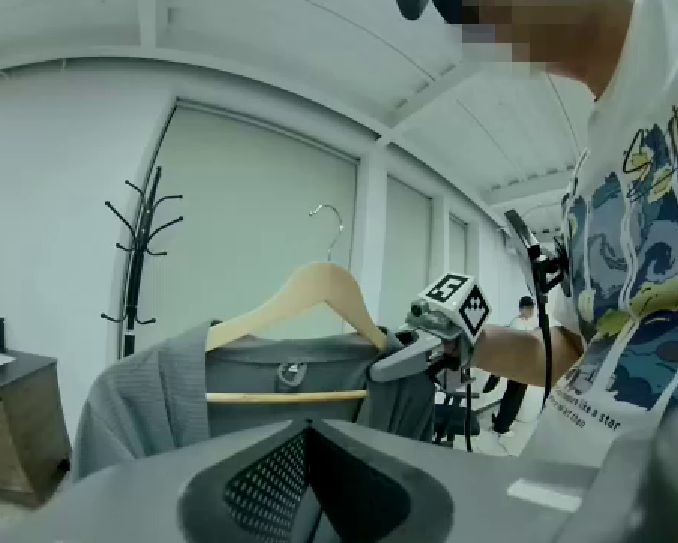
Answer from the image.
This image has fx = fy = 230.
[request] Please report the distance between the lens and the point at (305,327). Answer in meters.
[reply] I'd estimate 1.529 m.
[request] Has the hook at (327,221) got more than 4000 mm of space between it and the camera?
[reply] No.
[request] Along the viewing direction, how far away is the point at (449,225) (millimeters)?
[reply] The camera is 2733 mm from the point at (449,225).
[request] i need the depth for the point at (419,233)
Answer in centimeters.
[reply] About 230.7 cm from the camera.
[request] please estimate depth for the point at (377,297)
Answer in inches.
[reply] The point at (377,297) sits about 67.1 in away.
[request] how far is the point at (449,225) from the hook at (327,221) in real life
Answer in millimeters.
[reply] 1757 mm or so.
